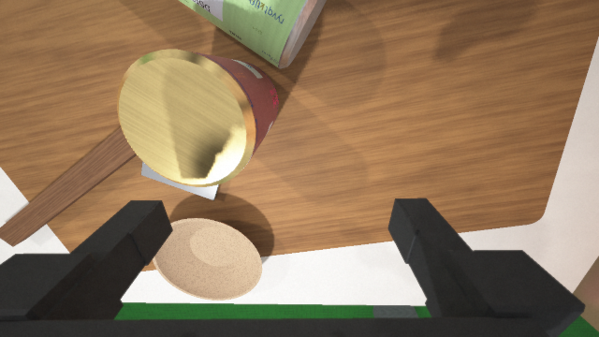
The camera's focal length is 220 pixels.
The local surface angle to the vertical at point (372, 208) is 90 degrees.
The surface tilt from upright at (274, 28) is 61 degrees.
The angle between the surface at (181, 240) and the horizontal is 38 degrees.
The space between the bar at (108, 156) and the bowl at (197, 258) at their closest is 3.1 inches.
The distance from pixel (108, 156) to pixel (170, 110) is 7.0 inches.
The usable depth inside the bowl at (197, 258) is 1.0 inches.
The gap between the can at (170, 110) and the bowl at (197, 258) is 3.4 inches.
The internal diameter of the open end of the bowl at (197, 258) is 4.9 inches.
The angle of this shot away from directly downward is 24 degrees.
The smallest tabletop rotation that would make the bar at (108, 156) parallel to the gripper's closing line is 32 degrees.
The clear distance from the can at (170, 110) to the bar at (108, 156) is 2.4 inches.
